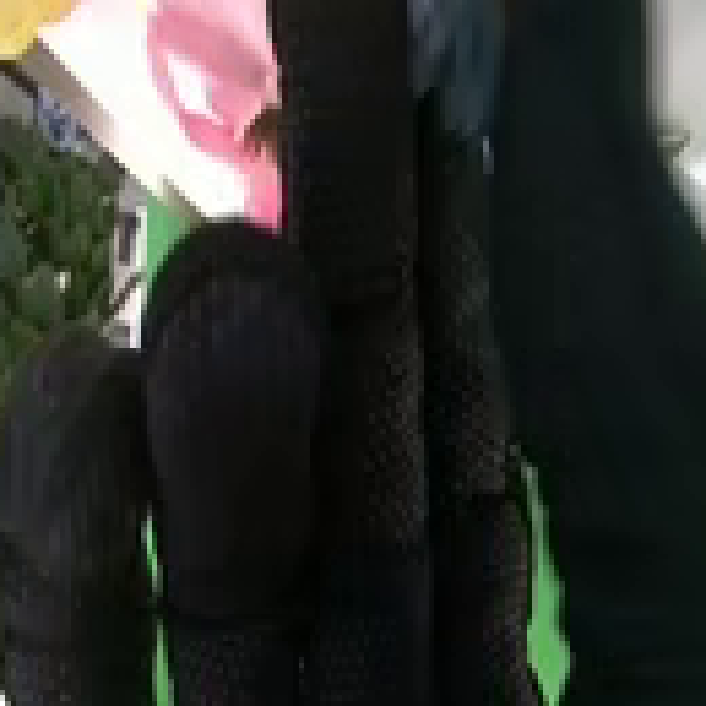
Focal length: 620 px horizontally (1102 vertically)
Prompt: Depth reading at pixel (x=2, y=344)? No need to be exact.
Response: The picture puts pixel (x=2, y=344) at a depth of 9 feet.

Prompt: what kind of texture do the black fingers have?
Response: they have a fine, bumpy woven-looking texture with some faint ribbing.

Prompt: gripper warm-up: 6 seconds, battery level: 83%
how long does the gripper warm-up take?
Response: the gripper warm-up takes 6 seconds.

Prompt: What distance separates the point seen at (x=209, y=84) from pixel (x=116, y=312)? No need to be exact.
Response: Measured point to point, the point seen at (x=209, y=84) and pixel (x=116, y=312) are 9 feet apart.

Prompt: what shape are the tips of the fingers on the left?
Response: they're rounded at the ends.

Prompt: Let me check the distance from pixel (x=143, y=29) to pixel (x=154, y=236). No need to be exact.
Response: The Euclidean distance from pixel (x=143, y=29) to pixel (x=154, y=236) measures 4 feet.

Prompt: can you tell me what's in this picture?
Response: it's a blurry close-up of black textured fingers, with something pink and white at the top, leafy greenery on the left and bits of bright green behind.

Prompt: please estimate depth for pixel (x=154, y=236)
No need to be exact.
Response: The depth of pixel (x=154, y=236) is 4 feet.

